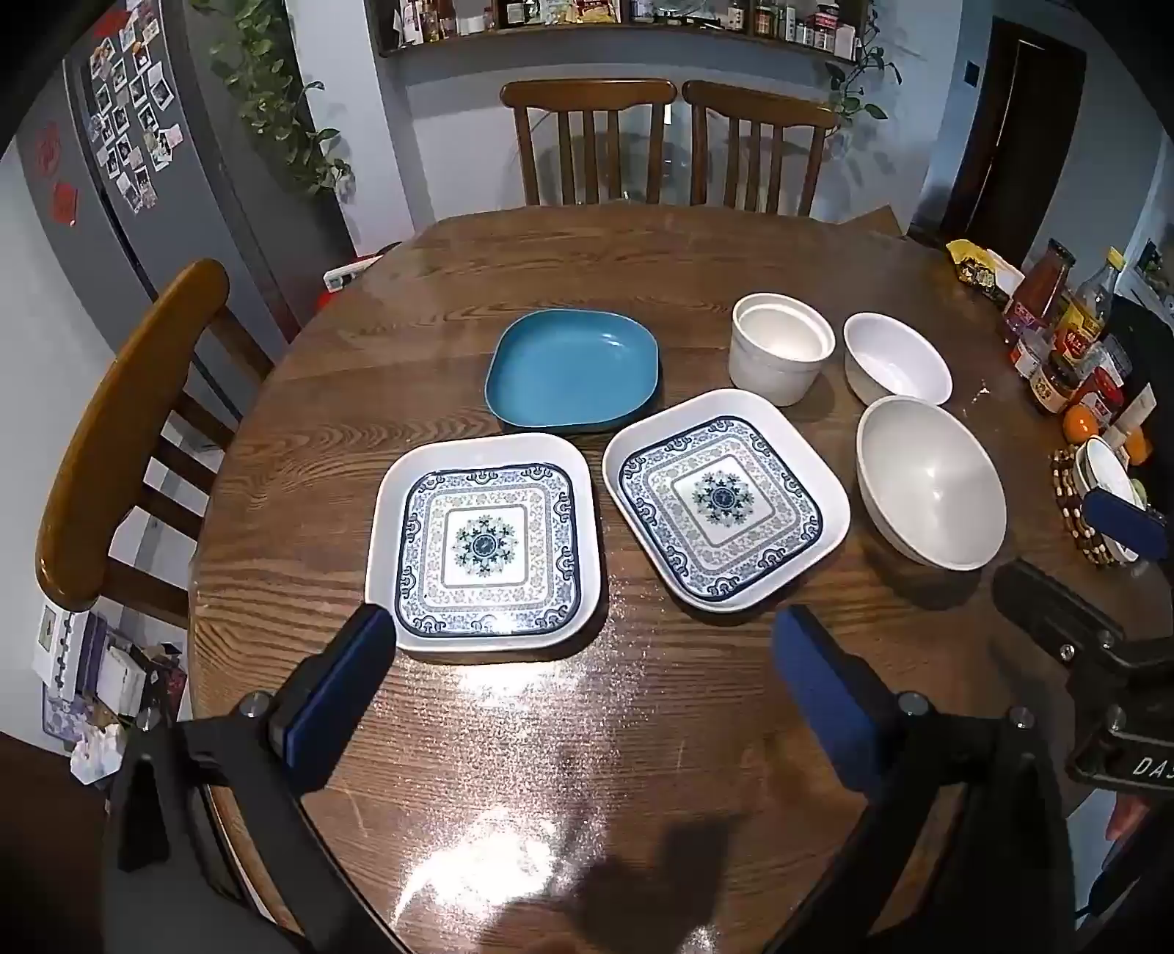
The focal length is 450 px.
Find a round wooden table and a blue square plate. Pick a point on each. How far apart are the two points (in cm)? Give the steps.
Round wooden table: pixel (513, 734), depth ≈ 22.1 cm
Blue square plate: pixel (571, 370), depth ≈ 36.0 cm
Difference across the image ≈ 23.3 cm
Depth difference = 36.0 - 22.1 = 13.9 cm
Distance = √(difference across the image² + depth difference²) = √(23.3² + 13.9²) = 27.1 cm
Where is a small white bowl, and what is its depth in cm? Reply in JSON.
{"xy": [895, 355], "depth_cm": 35.2}
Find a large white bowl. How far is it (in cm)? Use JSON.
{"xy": [927, 481], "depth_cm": 28.6}
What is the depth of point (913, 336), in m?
0.333
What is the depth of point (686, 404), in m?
0.320
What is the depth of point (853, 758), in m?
0.064
